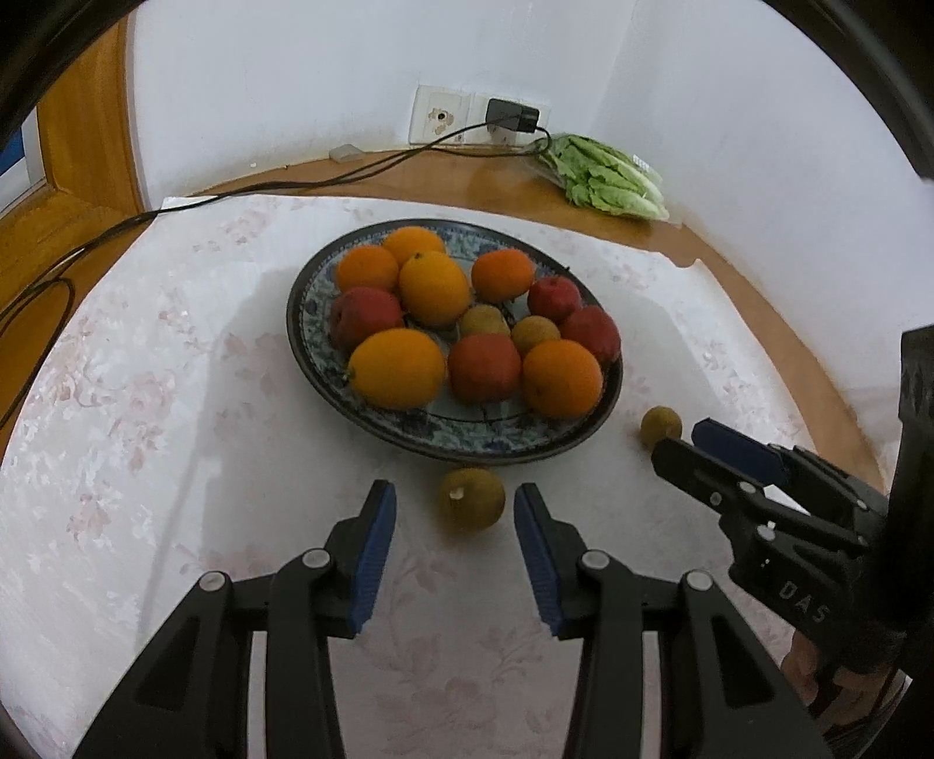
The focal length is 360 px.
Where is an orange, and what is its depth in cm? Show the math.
Location: (562, 378)
Edges: (562, 339), (562, 418)
Size in the image = 418 - 339 = 79 px
Actual size ≈ 3.3 cm
Distance = focal length × actual size / size in the image = 360 × 3.3 / 79 = 15.0 cm
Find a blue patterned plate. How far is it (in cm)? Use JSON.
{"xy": [501, 433], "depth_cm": 14.8}
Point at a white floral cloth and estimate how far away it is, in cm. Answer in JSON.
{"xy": [173, 446], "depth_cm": 11.8}
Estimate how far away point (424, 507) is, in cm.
13.1
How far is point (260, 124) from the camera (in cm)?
25.0
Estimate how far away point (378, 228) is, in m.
0.203
